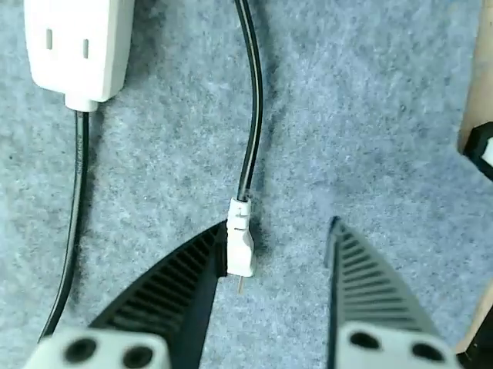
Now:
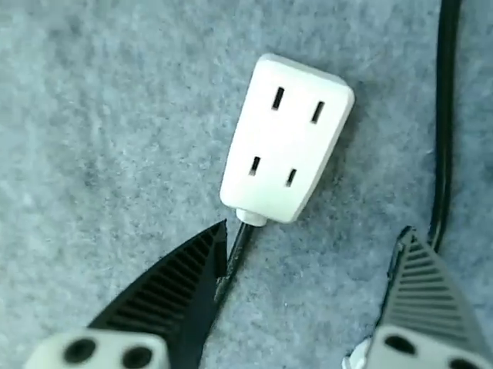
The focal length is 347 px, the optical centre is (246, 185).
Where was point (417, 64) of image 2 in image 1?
out of view
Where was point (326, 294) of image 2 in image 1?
[181, 184]
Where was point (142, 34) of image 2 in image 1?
out of view
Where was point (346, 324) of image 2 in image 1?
[206, 214]
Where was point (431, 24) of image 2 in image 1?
out of view
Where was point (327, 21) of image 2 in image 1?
out of view
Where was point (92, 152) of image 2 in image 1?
out of view
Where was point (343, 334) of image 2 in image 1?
[206, 224]
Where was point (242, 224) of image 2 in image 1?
[82, 117]
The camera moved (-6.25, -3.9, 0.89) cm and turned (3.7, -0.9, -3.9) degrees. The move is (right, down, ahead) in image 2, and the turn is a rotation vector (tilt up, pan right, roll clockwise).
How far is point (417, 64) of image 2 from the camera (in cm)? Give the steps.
In image 1: out of view, so can't triangulate
Depth ≈ 11.2 cm
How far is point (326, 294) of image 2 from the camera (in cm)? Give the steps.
In image 1: (181, 184)
Lens distortion: small
With the camera's turn undone = (181, 184) rotated by (-3.7, 0.9, 3.9) degrees = (186, 202)
Disparity in x = 186 - 326 = -140 px
Pixels from centre = 186 - 246 = -60 px
Depth = (focal length * move right - pixels from centre * move ahead) / disparity = (347 * (-6.25) - (-60) * 0.89) / (-140) = (-2168.75 - (-53.4)) / (-140) = -2115.35 / (-140) = 15.1 cm
